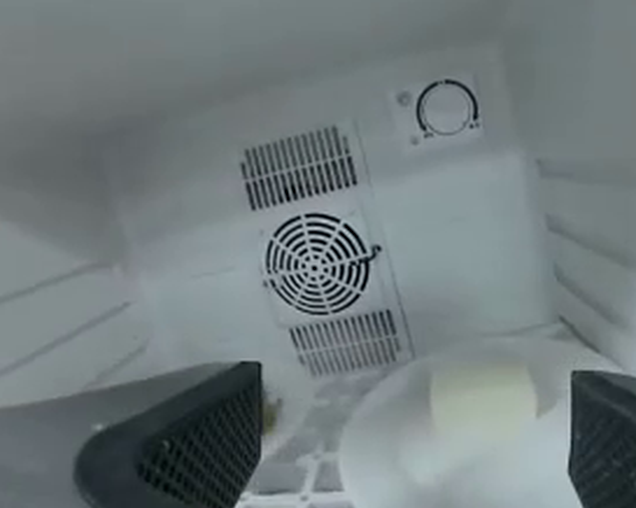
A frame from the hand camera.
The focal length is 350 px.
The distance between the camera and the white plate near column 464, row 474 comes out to 141 mm.
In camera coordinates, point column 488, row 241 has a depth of 237 mm.
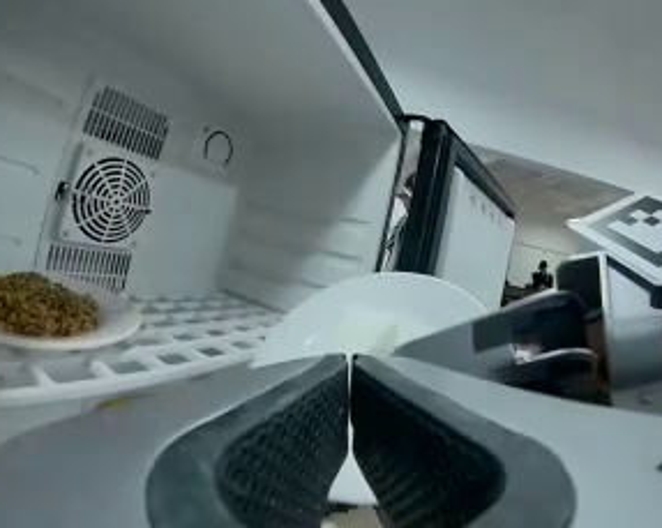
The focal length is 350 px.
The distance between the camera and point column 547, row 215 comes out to 4687 mm.
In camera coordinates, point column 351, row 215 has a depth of 384 mm.
